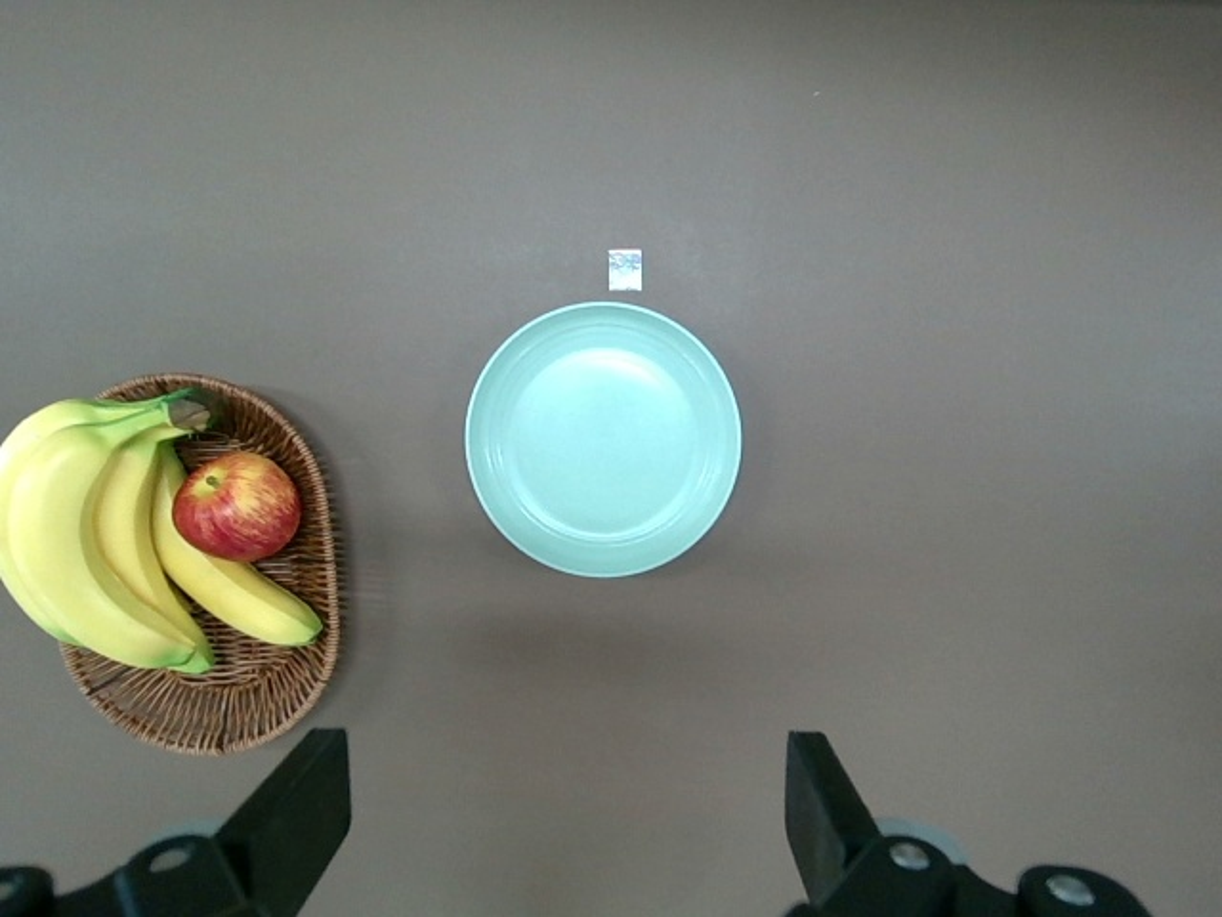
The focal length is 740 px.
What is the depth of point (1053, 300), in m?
0.55
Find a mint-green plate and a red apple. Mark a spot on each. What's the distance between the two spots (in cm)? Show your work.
Mint-green plate: at (604, 430), depth ~ 54.8 cm
Red apple: at (235, 505), depth ~ 48.4 cm
Difference in the image plane ~ 24.7 cm
Depth difference = 54.8 - 48.4 = 6.4 cm
Total distance = sqrt(difference in the image plane**2 + depth difference**2) = sqrt(24.7**2 + 6.4**2) = 25.5 cm
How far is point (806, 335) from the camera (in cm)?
54.7
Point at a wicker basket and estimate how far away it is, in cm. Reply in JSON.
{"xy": [260, 686], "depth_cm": 56.0}
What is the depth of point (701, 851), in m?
0.59
